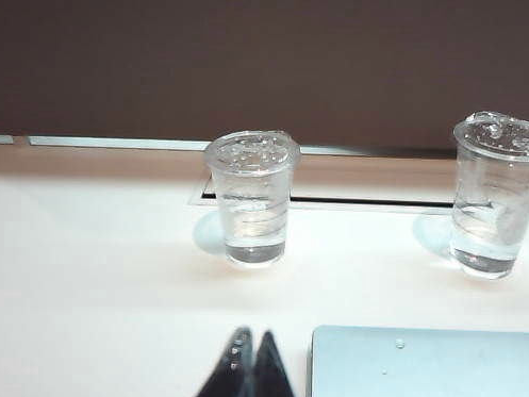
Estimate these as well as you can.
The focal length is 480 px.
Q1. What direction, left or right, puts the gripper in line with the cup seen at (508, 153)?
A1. Right

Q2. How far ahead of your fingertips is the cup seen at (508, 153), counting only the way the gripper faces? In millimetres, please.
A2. 309 mm

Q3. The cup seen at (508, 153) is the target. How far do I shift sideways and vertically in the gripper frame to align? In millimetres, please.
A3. 186 mm right / 126 mm down

